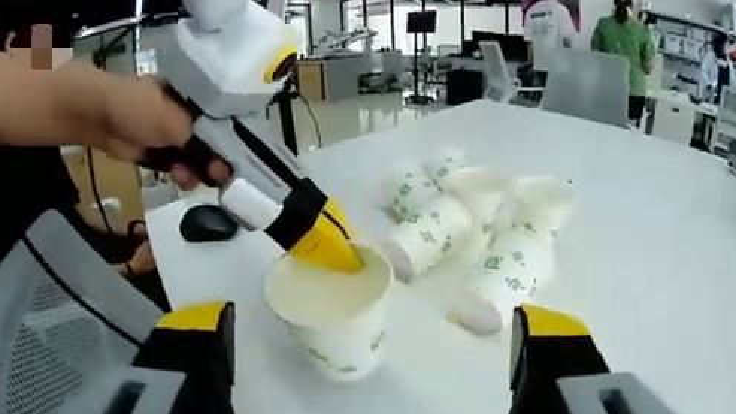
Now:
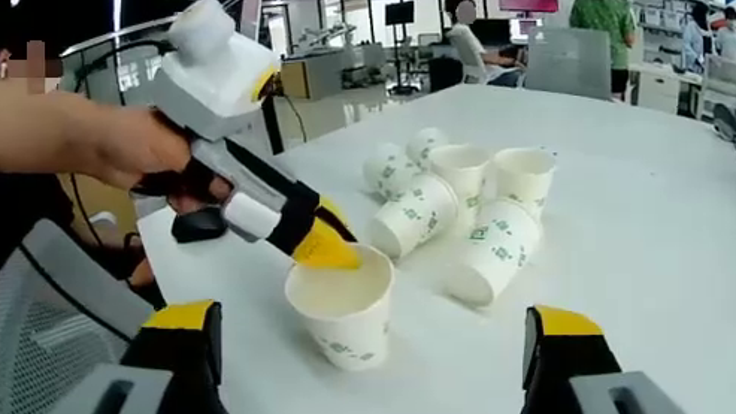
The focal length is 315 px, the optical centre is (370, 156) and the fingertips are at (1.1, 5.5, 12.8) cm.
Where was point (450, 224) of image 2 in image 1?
[463, 249]
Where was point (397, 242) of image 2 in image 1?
[410, 264]
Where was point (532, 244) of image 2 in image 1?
[544, 275]
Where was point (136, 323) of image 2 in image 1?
[145, 324]
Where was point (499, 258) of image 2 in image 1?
[511, 288]
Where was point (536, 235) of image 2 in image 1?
[549, 266]
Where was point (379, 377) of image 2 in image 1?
[377, 394]
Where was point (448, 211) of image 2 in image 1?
[463, 235]
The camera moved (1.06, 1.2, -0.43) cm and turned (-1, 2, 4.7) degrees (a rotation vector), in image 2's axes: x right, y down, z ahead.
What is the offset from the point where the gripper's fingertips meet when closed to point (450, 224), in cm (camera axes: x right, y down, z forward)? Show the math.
Match in image 1: (463, 249)
Lens distortion: too large to triangulate
Estimated depth ≈ 34.3 cm
Right of the camera ≈ 9.0 cm
Down from the camera ≈ 7.8 cm
Offset = (right, down, depth) − fingertips = (9.0, 7.8, 34.3) − (1.1, 5.5, 12.8) = (7.9, 2.3, 21.5) cm
Between the fingers? no
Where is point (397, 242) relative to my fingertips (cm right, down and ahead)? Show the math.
Match in image 1: (410, 264)
Lens distortion: too large to triangulate
Estimated depth ≈ 30.1 cm
Right of the camera ≈ 2.7 cm
Down from the camera ≈ 8.5 cm
Offset = (right, down, depth) − fingertips = (2.7, 8.5, 30.1) − (1.1, 5.5, 12.8) = (1.6, 3.0, 17.3) cm
Between the fingers? no
